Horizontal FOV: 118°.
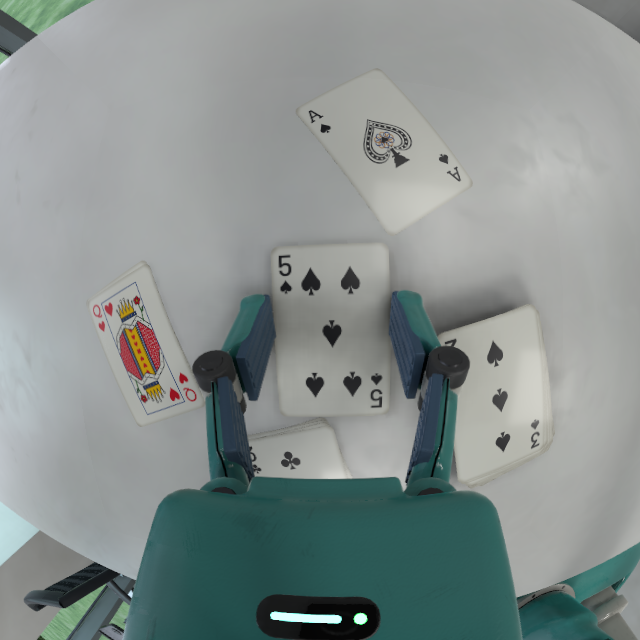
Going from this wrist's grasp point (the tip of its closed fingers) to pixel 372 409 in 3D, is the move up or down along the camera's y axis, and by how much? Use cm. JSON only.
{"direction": "down", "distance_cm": 4.3}

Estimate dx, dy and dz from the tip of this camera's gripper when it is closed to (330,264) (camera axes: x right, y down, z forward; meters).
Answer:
(0.000, -0.031, 0.012)

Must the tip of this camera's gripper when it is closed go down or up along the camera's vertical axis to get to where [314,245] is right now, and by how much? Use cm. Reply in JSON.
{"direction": "up", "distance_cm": 4.0}

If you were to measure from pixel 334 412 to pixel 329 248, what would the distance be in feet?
0.276

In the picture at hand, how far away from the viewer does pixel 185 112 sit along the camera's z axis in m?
0.144

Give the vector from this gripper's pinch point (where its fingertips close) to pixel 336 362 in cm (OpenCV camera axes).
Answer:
(0.3, 1.7, 1.8)

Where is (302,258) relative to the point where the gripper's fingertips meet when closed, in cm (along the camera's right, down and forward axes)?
(-1.4, -3.4, 1.3)

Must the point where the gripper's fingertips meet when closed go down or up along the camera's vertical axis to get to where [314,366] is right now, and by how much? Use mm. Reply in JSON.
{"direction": "down", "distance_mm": 19}

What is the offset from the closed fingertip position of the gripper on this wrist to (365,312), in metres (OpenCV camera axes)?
(0.017, -0.008, 0.014)

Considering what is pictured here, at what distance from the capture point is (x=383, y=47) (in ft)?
0.434

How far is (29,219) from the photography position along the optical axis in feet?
0.517

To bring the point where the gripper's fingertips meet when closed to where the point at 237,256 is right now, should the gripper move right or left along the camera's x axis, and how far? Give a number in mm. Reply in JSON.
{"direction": "left", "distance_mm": 47}

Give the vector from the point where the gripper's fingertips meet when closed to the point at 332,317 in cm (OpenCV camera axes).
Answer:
(0.1, -0.5, 1.6)

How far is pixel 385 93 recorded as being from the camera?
0.137m

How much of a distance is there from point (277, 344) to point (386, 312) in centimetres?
5.7

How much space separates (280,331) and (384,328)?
0.052m

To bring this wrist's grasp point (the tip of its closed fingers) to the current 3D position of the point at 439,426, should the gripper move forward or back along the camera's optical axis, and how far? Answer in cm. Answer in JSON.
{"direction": "back", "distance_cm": 5.9}

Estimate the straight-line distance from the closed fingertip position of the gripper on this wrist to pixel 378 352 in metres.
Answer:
0.032

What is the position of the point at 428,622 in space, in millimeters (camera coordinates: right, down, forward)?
(17, 46, 29)

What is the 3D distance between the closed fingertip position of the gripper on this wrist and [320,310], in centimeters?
1.8
